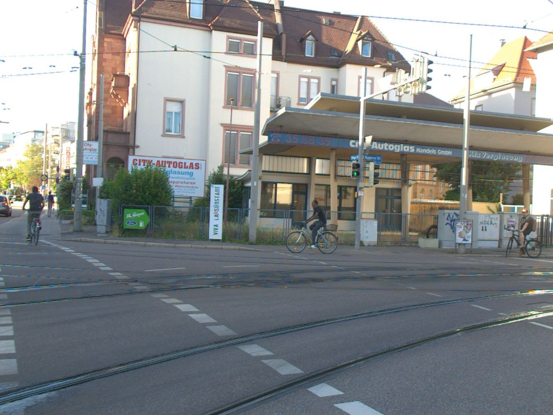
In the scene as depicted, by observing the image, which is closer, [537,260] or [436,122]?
[537,260]

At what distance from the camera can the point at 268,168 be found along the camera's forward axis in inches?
1374

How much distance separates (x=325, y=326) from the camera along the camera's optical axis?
7.59 m

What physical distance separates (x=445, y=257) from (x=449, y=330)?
12.7 metres

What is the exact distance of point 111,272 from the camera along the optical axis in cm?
1253

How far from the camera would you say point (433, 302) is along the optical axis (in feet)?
32.5

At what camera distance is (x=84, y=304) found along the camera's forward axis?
854cm

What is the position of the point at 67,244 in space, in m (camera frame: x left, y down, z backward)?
(6.98, 1.17, -20.06)

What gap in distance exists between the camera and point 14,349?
5.90 m

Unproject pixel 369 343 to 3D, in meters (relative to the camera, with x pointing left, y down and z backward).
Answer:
(-1.06, 1.47, -6.70)

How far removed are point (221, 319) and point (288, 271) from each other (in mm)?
5728

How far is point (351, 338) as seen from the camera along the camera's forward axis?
700cm

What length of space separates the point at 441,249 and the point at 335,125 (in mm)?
6331

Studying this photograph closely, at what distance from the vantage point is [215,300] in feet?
29.4

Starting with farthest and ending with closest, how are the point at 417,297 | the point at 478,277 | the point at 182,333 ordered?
1. the point at 478,277
2. the point at 417,297
3. the point at 182,333

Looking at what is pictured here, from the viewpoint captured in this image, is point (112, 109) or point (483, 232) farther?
point (112, 109)

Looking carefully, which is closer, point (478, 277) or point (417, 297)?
point (417, 297)

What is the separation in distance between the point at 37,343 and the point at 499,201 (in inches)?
1676

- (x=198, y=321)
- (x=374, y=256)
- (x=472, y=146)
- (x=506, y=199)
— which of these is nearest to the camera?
(x=198, y=321)

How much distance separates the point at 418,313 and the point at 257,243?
1425 centimetres

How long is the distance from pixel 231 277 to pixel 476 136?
17.2m

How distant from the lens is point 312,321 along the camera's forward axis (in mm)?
7938

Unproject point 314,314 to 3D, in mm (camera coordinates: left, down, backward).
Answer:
(-535, 1441, -8378)
